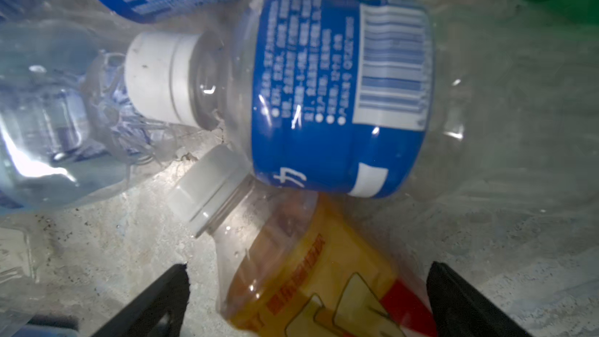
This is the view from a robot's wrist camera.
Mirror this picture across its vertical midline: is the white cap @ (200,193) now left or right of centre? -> Right.
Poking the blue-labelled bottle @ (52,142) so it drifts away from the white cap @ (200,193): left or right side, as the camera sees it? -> Right.
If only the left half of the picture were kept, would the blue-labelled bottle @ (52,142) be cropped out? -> No.
